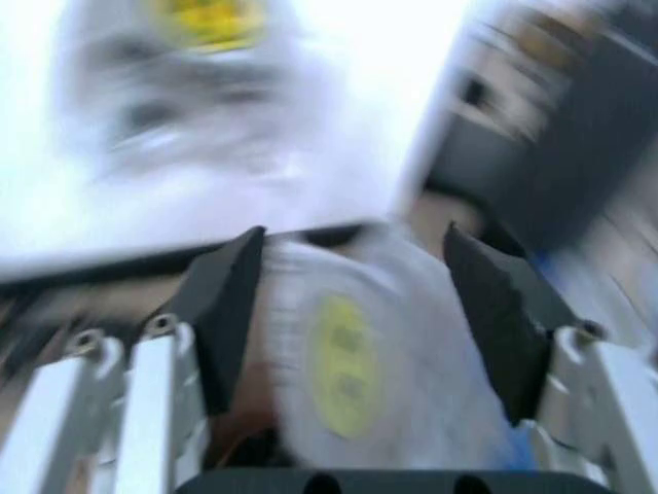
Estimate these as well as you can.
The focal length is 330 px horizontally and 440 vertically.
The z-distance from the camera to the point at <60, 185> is 16.1 in.
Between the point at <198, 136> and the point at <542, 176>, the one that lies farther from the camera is the point at <542, 176>.
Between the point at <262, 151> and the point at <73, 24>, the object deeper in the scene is the point at <262, 151>.
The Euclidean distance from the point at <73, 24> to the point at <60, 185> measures 6.0 in.
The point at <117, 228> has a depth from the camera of 18.8 in.
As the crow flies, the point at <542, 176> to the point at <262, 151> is 21.2 in.
